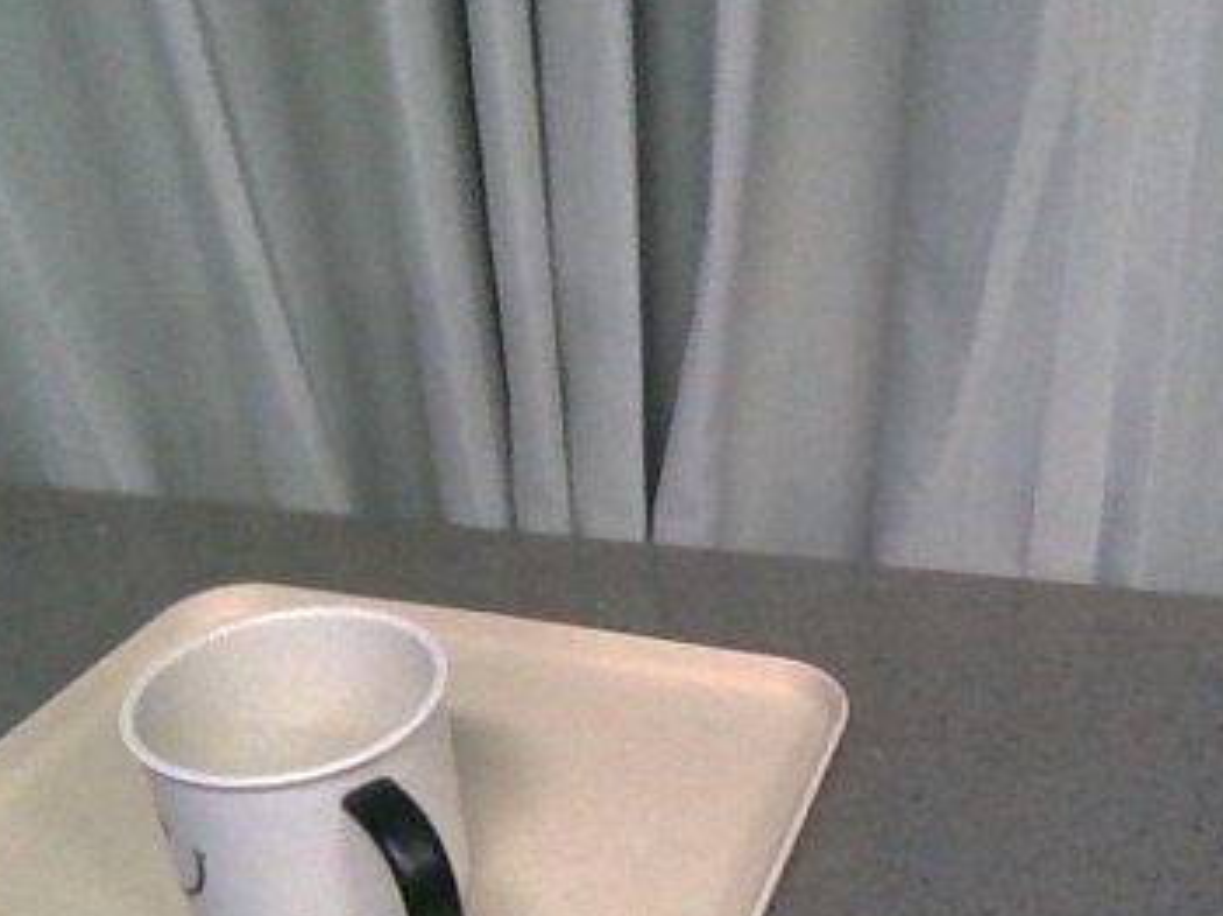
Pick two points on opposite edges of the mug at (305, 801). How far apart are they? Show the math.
Real span ≈ 8.5 cm
Edges: (159, 819), (457, 784)
Apparent span = √((457 − 159)² + (819 − 784)²) = 300 px
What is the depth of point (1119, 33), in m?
0.489
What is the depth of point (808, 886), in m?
0.465
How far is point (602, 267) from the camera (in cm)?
59.3
